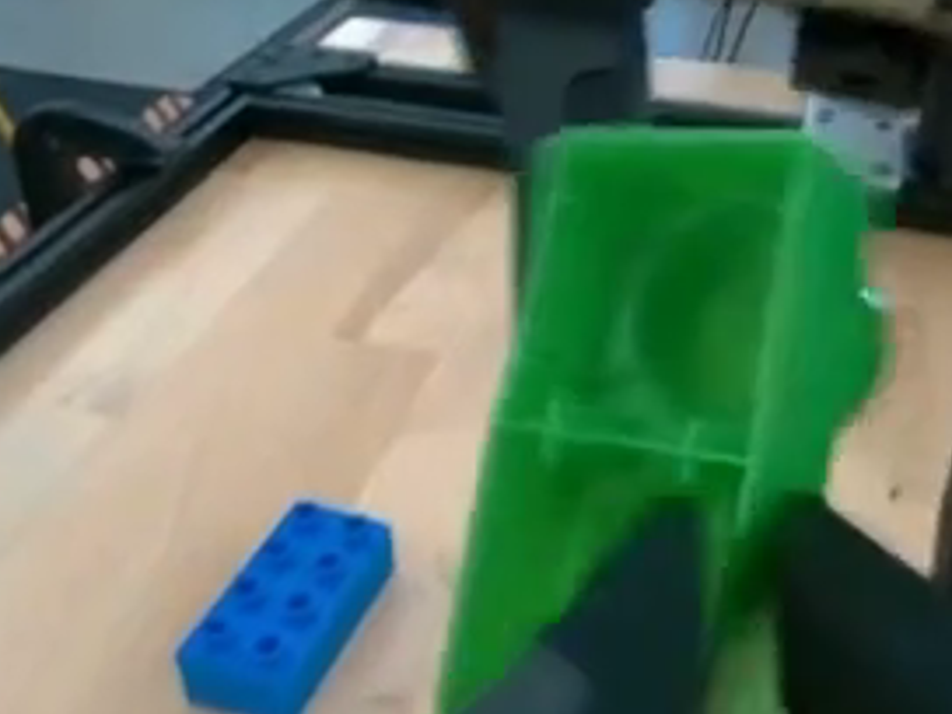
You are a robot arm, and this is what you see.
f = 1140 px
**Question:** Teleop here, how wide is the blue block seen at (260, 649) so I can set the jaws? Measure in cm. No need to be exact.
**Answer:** About 4 cm

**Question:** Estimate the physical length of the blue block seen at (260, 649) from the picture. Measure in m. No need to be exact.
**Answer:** About 0.06 m

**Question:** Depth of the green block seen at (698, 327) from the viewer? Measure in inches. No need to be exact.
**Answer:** About 5 in

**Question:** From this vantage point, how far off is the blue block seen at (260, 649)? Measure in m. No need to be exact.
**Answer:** About 0.30 m

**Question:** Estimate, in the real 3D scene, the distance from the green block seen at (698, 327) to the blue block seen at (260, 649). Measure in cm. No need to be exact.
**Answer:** About 22 cm

